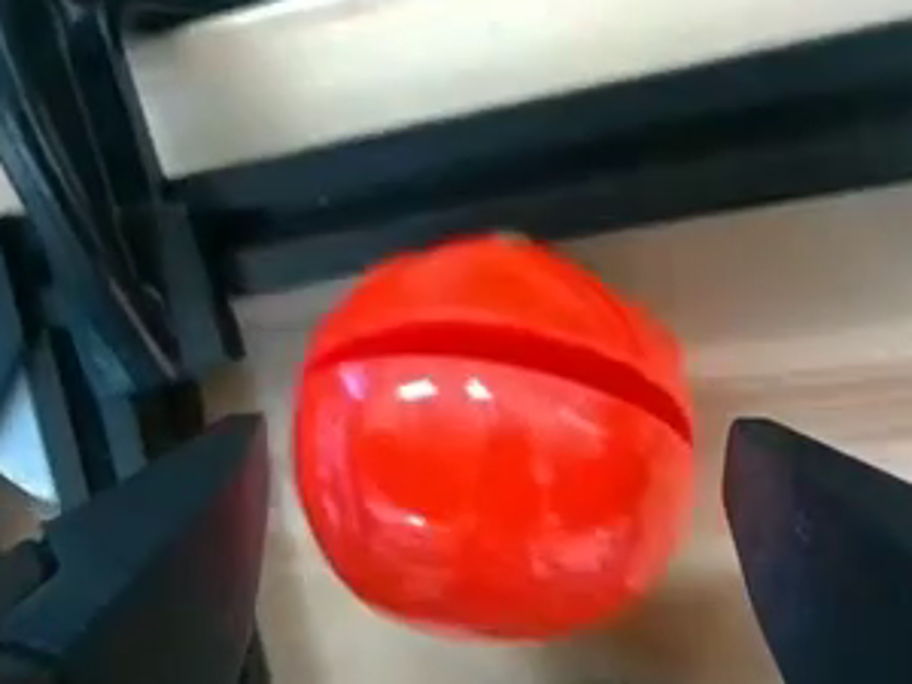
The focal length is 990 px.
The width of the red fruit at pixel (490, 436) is 5.0 cm.
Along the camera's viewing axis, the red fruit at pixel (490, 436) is 11.6 cm out.
